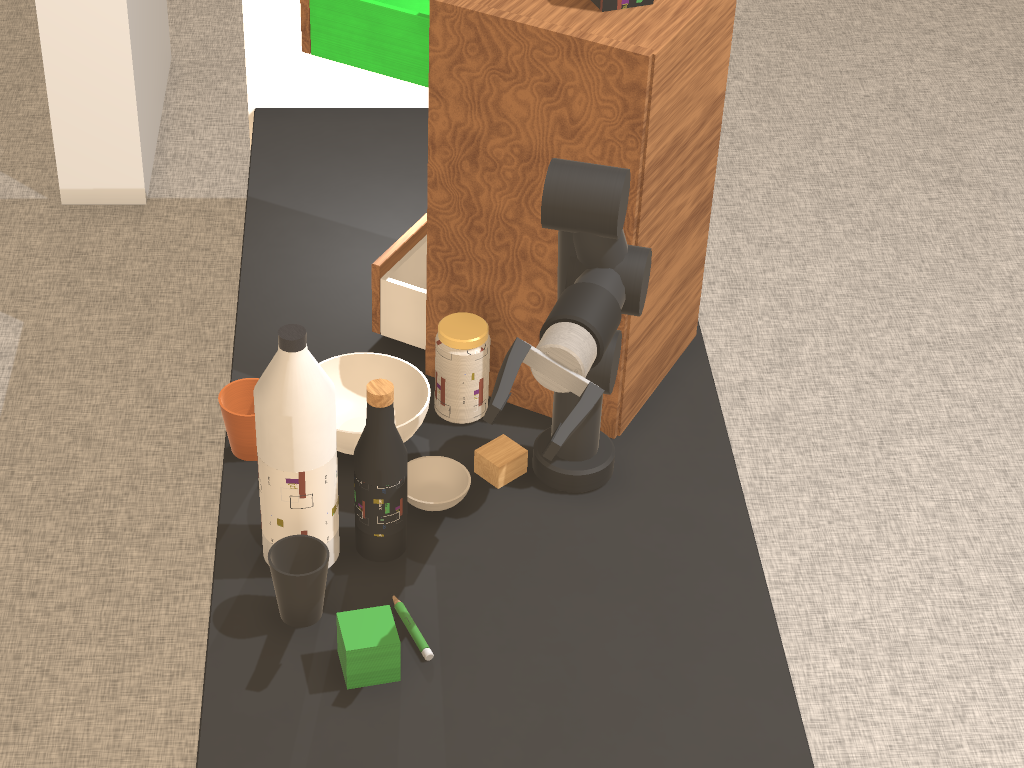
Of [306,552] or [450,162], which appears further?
[450,162]

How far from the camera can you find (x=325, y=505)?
79.97 inches

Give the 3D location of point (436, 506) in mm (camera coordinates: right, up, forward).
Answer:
(-89, -144, 2145)

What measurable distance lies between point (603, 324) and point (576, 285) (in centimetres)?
6.3

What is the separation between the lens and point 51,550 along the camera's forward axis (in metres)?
3.08

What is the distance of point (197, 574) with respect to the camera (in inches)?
119.82

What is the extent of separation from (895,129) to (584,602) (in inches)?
101.70

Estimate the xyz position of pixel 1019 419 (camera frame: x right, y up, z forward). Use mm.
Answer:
(964, -67, 3466)

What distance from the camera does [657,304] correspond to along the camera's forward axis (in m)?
2.28

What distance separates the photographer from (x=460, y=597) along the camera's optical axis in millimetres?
2060

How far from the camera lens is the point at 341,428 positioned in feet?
7.51

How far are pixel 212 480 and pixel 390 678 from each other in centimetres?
135.7

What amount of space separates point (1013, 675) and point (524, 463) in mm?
1119

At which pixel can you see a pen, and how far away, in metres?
(413, 629), 2.002 metres

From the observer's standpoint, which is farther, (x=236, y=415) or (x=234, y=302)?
(x=234, y=302)

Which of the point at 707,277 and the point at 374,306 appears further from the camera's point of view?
the point at 707,277

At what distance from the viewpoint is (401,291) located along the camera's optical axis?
93.30 inches

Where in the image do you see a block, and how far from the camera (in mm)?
(500, 461), 2202 mm

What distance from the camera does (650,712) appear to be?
193.2cm
